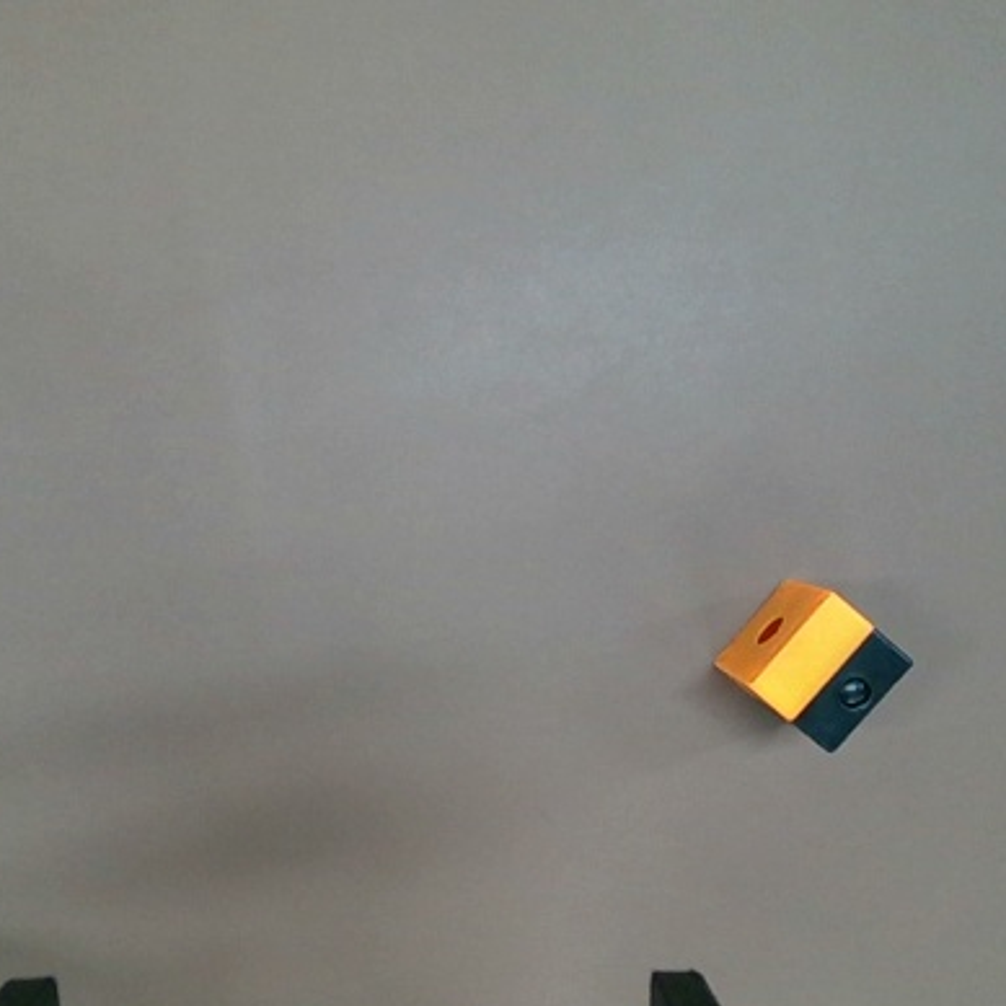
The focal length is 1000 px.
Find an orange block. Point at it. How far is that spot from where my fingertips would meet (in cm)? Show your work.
Where the fingertips would meet: pixel (356, 989), depth ≈ 16.4 cm
Orange block: pixel (805, 632), depth ≈ 56.4 cm
Ahead = object depth - fingertip depth = 56.4 - 16.4 = 40.0 cm
Right of the fingertips ≈ 22.7 cm
Down from the fingertips ≈ -5.5 cm
Distance = √(ahead² + right² + down²) = √(40.0² + 22.7² + (-5.5)²) = 46.3 cm
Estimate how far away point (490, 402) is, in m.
0.617
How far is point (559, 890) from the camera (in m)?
0.666
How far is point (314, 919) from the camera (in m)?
0.668
